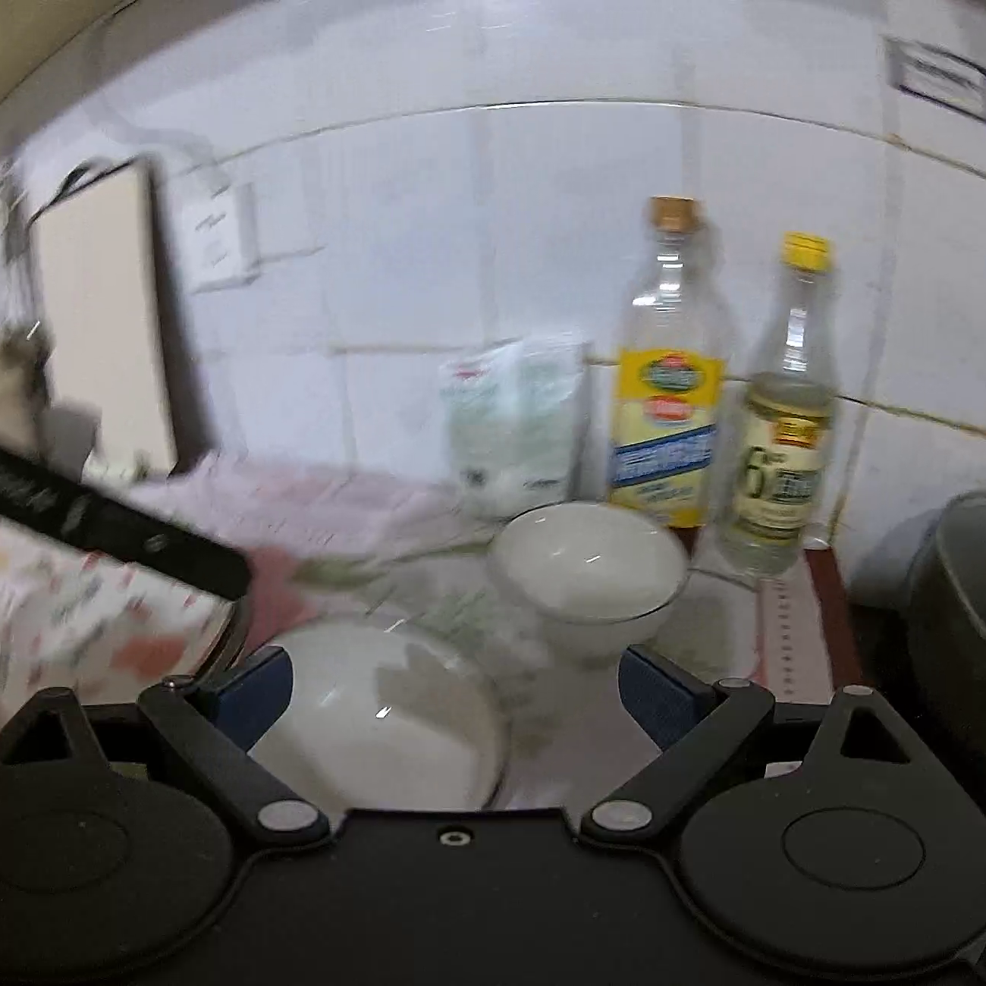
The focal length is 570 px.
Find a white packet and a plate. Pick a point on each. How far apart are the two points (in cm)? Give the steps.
White packet: at (510, 398), depth ≈ 42.7 cm
Plate: at (397, 723), depth ≈ 29.5 cm
Difference across the image ≈ 21.9 cm
Depth difference = 42.7 - 29.5 = 13.2 cm
Total distance = √(difference across the image² + depth difference²) = √(21.9² + 13.2²) = 25.6 cm
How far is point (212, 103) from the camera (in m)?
0.395
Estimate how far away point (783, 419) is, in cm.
32.4
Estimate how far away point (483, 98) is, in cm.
33.2
